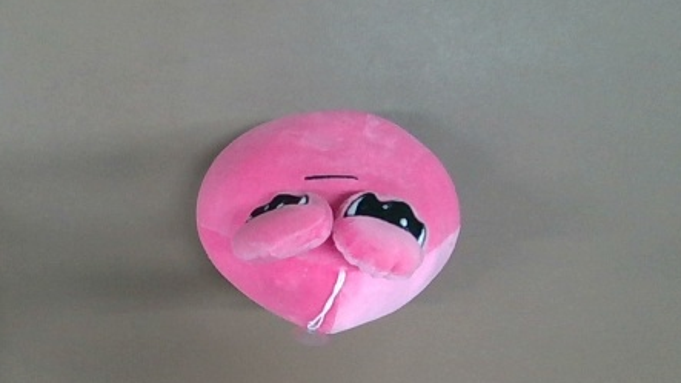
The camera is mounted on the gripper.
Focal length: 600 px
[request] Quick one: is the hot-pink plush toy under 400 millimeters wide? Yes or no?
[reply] yes
